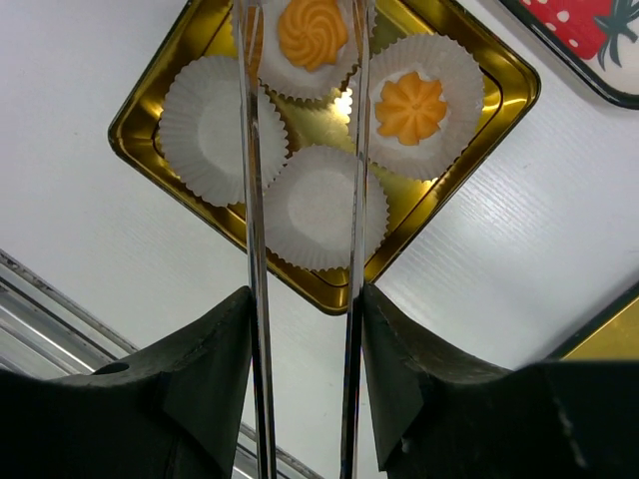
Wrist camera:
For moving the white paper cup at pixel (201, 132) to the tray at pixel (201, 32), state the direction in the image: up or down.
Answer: up
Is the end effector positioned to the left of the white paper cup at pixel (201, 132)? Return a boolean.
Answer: False
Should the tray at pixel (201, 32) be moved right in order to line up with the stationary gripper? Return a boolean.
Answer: True
